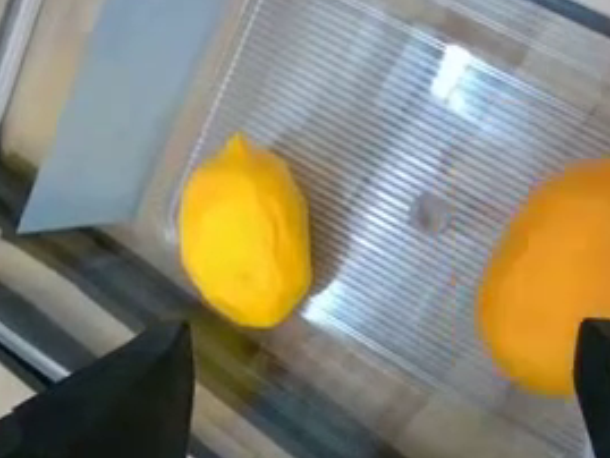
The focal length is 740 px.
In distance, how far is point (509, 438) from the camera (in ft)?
0.92

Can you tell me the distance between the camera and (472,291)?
277 mm

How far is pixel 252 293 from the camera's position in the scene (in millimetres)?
263

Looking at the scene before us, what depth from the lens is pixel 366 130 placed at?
28.1 cm

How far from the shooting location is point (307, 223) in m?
0.29

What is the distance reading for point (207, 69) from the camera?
11.62 inches

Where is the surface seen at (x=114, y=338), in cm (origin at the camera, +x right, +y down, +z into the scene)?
(-8.5, 4.9, 32.8)

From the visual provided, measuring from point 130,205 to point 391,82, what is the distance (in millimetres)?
118

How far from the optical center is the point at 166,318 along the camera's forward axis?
302mm

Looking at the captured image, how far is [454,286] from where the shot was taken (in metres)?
0.28

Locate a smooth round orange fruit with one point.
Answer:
(583, 270)

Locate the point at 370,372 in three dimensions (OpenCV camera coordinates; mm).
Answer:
(27, 58, 296)

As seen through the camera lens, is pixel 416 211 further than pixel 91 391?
Yes

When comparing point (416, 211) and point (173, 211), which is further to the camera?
point (173, 211)

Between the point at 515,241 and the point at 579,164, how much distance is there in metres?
0.05

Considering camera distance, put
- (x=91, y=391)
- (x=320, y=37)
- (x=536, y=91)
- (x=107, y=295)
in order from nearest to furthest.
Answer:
1. (x=91, y=391)
2. (x=536, y=91)
3. (x=320, y=37)
4. (x=107, y=295)

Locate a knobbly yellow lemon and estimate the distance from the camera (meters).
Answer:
(246, 234), 0.258 meters

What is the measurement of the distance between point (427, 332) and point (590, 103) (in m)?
0.10
